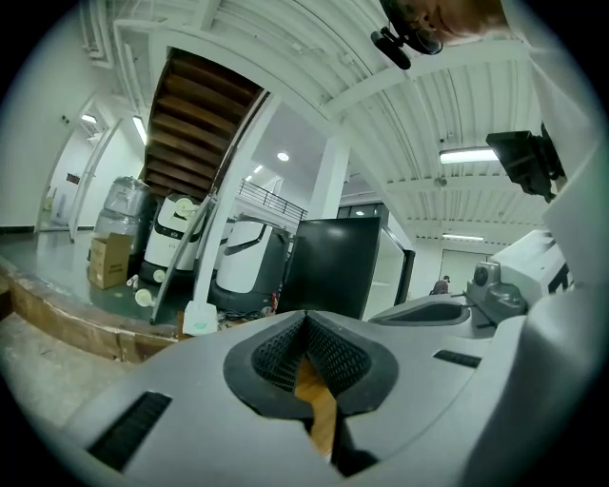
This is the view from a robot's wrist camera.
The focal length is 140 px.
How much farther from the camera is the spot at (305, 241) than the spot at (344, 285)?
0.20 m

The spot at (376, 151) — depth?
2.41 m

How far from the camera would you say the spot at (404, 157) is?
2.26 m

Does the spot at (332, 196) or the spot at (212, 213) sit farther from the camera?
The spot at (332, 196)

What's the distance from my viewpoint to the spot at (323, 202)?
1.78 m

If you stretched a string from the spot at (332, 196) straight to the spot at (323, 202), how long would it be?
0.17 m

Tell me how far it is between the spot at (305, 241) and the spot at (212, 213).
0.96 m

